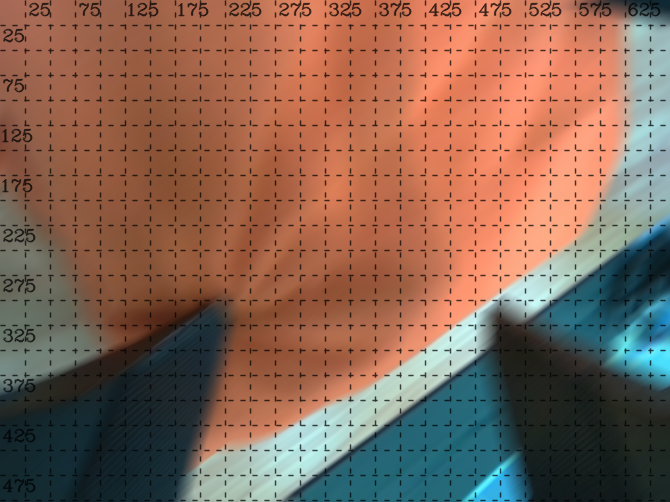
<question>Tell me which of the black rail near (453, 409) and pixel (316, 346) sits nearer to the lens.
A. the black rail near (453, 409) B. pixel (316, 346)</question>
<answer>B</answer>
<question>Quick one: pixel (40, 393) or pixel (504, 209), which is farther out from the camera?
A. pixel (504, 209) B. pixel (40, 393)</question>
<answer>A</answer>
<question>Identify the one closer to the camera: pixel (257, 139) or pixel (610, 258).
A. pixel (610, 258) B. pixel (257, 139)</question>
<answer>B</answer>
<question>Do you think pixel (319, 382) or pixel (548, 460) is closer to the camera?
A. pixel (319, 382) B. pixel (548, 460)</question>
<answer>B</answer>
